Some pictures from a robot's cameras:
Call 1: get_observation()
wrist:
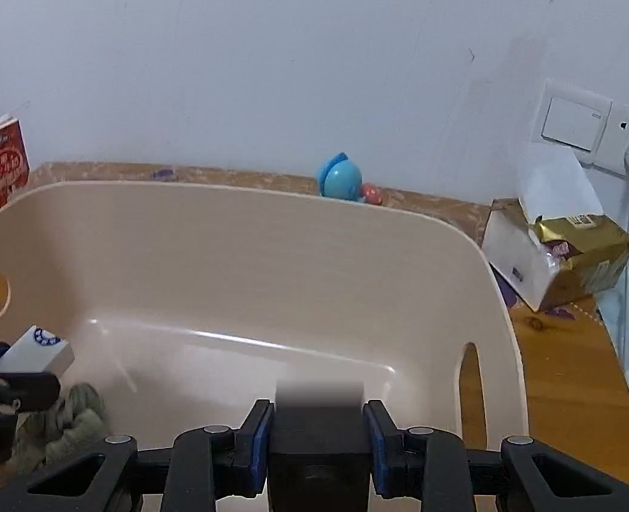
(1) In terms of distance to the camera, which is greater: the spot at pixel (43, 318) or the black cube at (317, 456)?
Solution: The spot at pixel (43, 318)
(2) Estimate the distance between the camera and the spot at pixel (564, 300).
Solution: 37.6 cm
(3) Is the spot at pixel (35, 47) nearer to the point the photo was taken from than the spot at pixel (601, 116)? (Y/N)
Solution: N
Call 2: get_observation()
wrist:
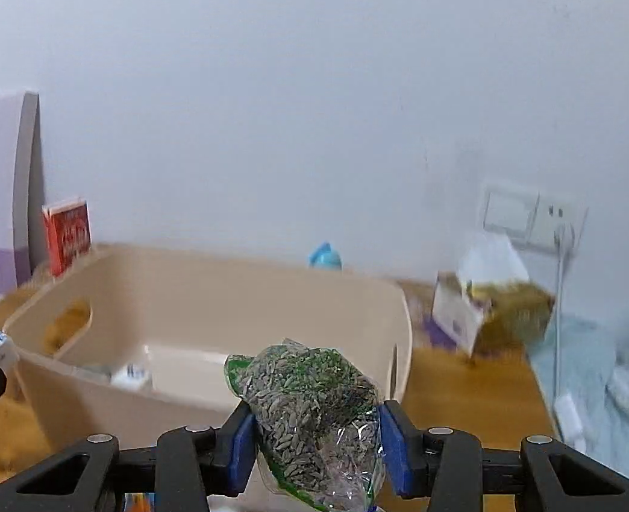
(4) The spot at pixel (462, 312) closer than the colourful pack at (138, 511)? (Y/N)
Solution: N
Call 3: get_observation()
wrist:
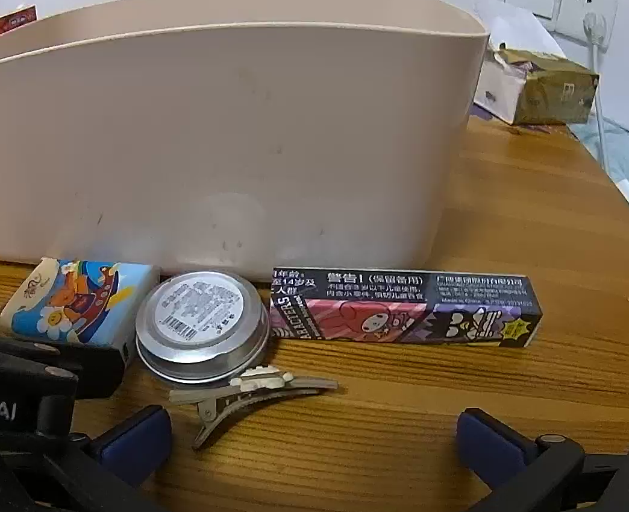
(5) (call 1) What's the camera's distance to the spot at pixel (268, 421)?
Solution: 11.4 cm
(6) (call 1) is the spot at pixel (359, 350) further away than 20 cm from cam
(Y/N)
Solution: Y
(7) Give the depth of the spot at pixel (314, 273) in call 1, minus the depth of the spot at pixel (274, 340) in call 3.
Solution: 10.0 cm
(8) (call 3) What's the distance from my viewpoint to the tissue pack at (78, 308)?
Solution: 16.3 cm
